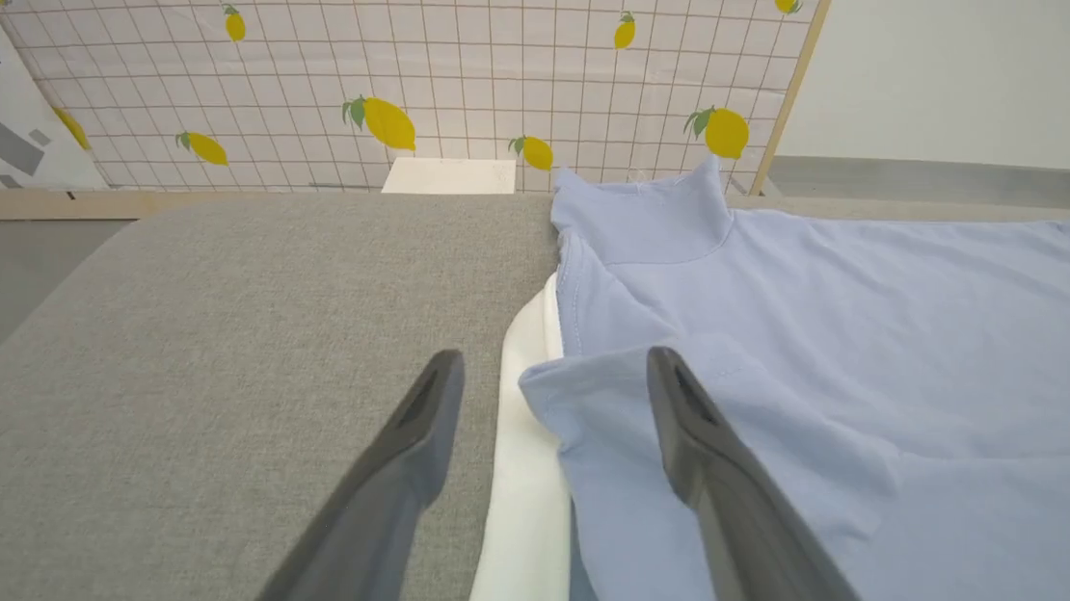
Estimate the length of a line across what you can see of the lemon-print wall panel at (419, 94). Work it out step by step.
Real size ≈ 119.8 cm
Endpoints: (44, 94), (785, 94)
Apparent size = 785 - 44 = 741 px
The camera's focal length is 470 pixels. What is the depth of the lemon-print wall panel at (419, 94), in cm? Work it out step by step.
Distance from the camera = focal length * real size / apparent size = 470 * 119.8 / 741 = 76.0 cm
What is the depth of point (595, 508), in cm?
18.9
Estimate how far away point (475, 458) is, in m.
0.21
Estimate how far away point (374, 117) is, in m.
0.76
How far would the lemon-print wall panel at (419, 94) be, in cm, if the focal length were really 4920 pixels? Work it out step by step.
Distance from the camera = focal length * real size / apparent size = 4920 * 119.8 / 741 = 795.4 cm
